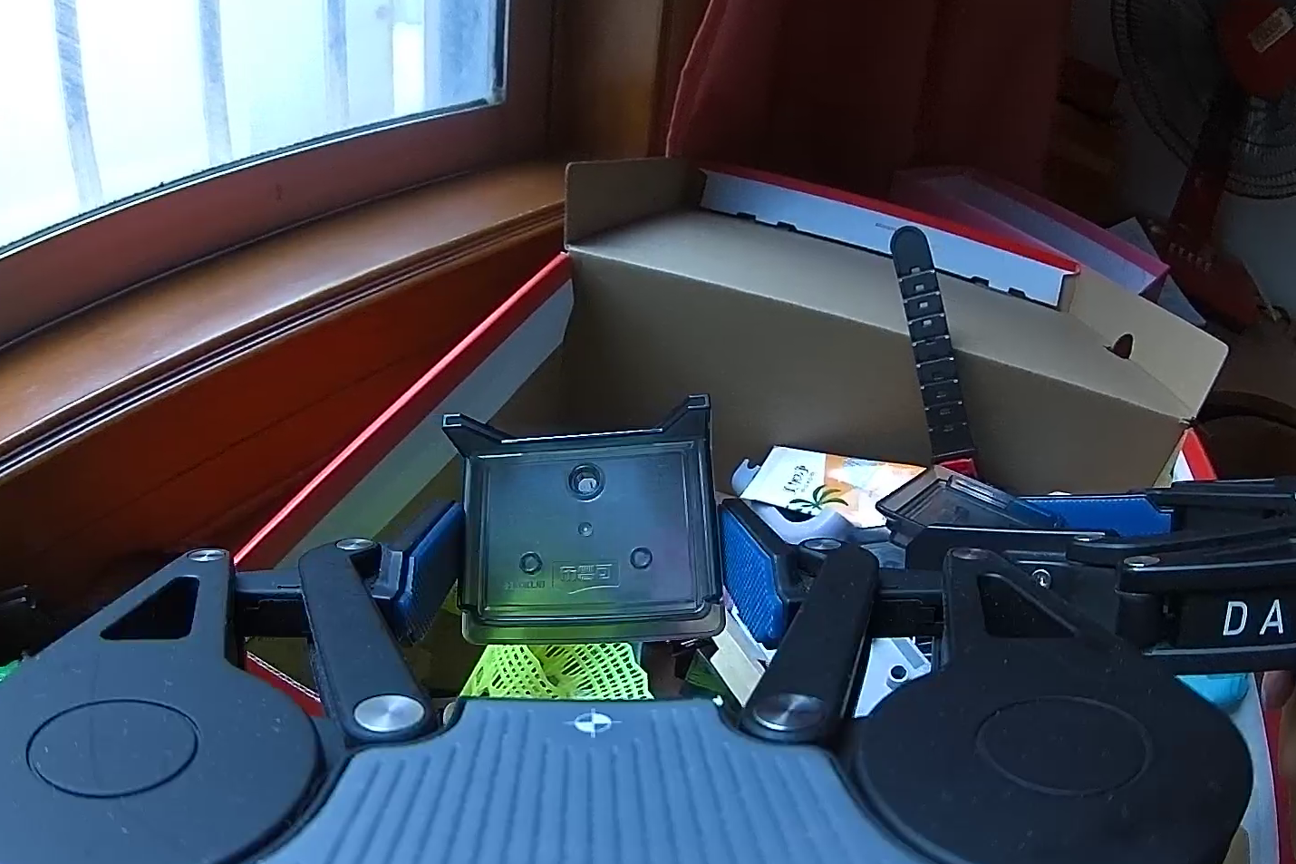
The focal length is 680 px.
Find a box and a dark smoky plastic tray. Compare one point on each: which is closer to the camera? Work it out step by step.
Box: pixel (670, 296), depth ≈ 31.8 cm
Dark smoky plastic tray: pixel (589, 533), depth ≈ 14.1 cm
Depths: 14.1 < 31.8
Answer: dark smoky plastic tray
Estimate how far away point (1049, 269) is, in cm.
44.6
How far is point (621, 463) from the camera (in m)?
0.148
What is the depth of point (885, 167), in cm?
64.1
